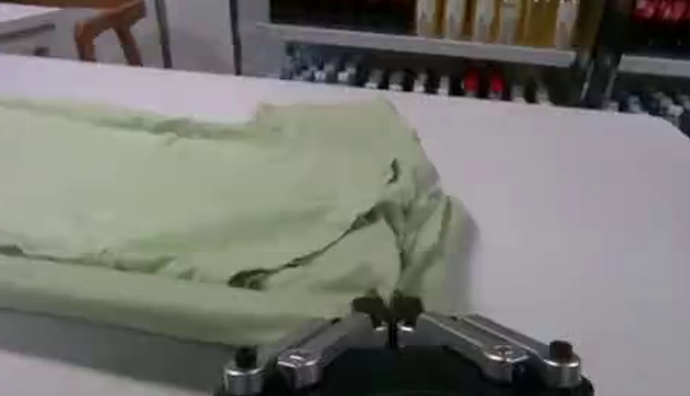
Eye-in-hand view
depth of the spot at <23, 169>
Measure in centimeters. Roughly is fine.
43
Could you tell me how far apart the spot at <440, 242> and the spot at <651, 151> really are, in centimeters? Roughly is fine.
34
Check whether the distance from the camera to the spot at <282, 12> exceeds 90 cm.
Yes.
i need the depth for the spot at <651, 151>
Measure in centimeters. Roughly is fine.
52
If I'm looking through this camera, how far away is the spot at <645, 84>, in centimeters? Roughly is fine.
140
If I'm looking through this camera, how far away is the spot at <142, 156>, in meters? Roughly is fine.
0.45
